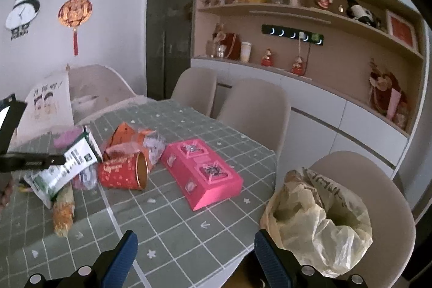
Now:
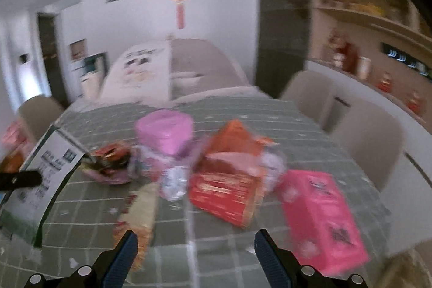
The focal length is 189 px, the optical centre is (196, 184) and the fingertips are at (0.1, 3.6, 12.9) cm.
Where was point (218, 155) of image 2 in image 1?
[112, 148]
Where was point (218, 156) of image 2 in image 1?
[112, 148]
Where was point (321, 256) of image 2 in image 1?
[198, 186]
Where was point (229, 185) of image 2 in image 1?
[121, 162]
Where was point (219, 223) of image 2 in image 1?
[126, 192]
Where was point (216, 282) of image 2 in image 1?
[133, 225]
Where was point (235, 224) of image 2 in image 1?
[135, 187]
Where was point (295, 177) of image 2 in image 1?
[172, 148]
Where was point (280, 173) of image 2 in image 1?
[159, 149]
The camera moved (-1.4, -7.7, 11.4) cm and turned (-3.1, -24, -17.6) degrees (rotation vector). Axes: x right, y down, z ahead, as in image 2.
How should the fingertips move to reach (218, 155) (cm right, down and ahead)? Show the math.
Same point in image 1: (112, 148)
Lens distortion: too large to triangulate
Depth by eye ≈ 26.4 cm
Right of the camera = (x - centre x) * depth / focal length = (218 - 196) * 26.4 / 189 = 3.1 cm
Down from the camera = (y - centre y) * depth / focal length = (155 - 184) * 26.4 / 189 = -4.1 cm
From the fingertips = (right, down, depth) - fingertips = (3.1, -4.1, 26.4) - (0.1, 3.6, 12.9) = (3.0, -7.7, 13.5) cm
Between the fingers? no
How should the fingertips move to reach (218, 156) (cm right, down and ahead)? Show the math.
Same point in image 1: (112, 148)
Lens distortion: too large to triangulate
Depth by eye ≈ 26.4 cm
Right of the camera ≈ 3.1 cm
Down from the camera ≈ -4.1 cm
From the fingertips = (right, down, depth) - fingertips = (3.1, -4.1, 26.4) - (0.1, 3.6, 12.9) = (3.0, -7.7, 13.5) cm
Between the fingers? no
